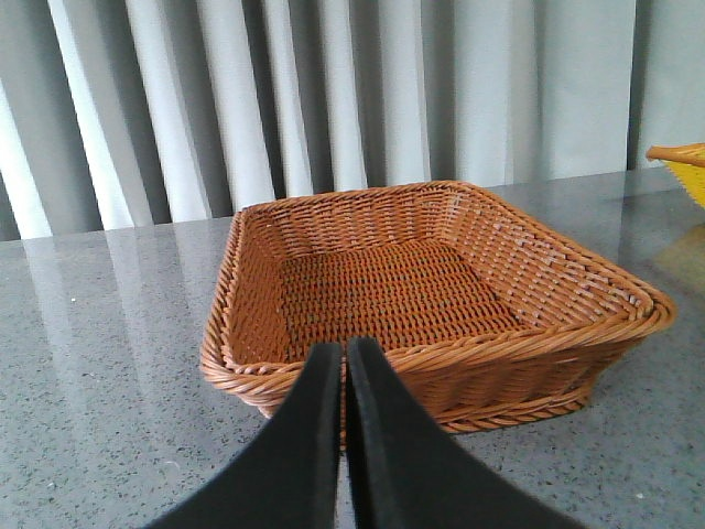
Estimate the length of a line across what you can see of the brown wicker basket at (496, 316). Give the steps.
True size ≈ 25.3 cm
Edge pixels: (217, 287), (669, 323)
Size in the image = √((669 − 217)² + (323 − 287)²) = 453 px
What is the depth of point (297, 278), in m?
0.49
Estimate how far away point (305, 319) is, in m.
0.41
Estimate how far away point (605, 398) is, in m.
0.31
